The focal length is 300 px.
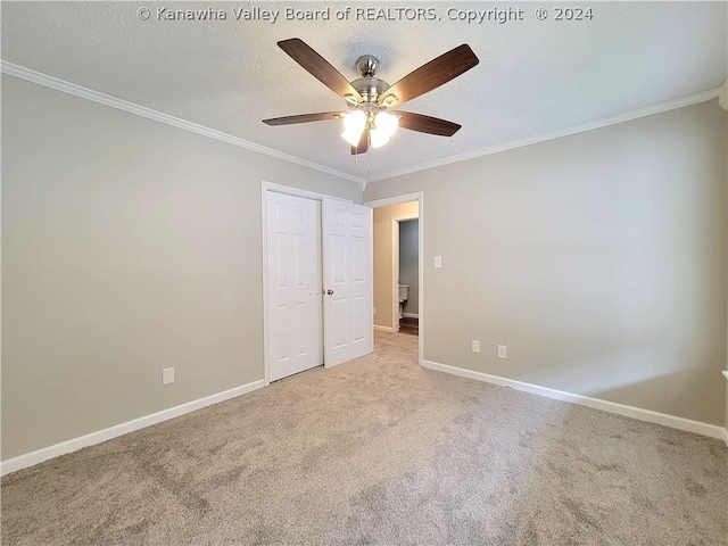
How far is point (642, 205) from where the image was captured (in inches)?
88.1

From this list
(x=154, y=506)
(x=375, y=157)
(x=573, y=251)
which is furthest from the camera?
(x=375, y=157)

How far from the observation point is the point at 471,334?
10.3 feet

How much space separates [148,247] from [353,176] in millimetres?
2424

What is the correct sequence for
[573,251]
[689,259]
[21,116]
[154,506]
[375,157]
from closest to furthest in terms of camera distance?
[154,506] → [21,116] → [689,259] → [573,251] → [375,157]

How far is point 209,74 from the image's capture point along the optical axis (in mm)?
1783

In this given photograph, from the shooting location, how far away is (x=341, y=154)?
121 inches

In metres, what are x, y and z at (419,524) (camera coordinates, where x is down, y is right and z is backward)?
(1.15, 0.25, -1.37)

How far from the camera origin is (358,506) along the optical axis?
4.83ft

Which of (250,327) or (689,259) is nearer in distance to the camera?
(689,259)

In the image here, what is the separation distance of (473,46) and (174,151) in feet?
7.27

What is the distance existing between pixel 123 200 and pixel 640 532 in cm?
343

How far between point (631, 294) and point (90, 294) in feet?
12.7

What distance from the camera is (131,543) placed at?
1.29 meters

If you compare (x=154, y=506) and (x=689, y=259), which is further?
(x=689, y=259)

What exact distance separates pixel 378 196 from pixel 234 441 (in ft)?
9.91

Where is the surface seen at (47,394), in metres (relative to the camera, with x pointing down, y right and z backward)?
(0.74, -1.94, -1.84)

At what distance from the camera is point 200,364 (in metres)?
2.52

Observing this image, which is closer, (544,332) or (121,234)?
(121,234)

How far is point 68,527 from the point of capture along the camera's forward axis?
1.37 metres

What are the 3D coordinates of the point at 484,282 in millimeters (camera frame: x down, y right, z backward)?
(98, 1217, -3045)

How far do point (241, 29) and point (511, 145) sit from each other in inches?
94.5

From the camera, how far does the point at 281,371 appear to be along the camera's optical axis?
10.2 ft
